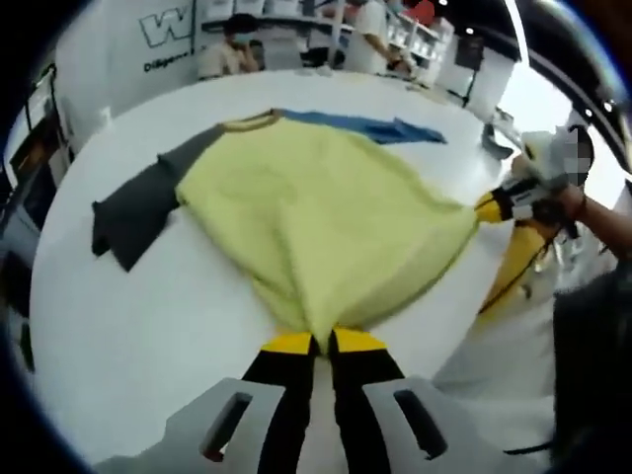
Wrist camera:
1. From the camera, how far is the spot at pixel <411, 294> (m)?
Around 0.176 m.
2. Please tell me whether the spot at pixel <314, 328> or the spot at pixel <377, 150> is farther from the camera.
The spot at pixel <377, 150>, I'd say.
3. How far into the scene is the spot at pixel <318, 237>, counting from the camera (m)?
The camera is 0.197 m from the spot at pixel <318, 237>.
4. Tell me how far into the scene the spot at pixel <451, 158> sits, measured from the camera. [m]
Its depth is about 0.402 m.
5. Of the spot at pixel <408, 189> and the spot at pixel <230, 314>, which is a longer way from the camera?
Farther: the spot at pixel <408, 189>
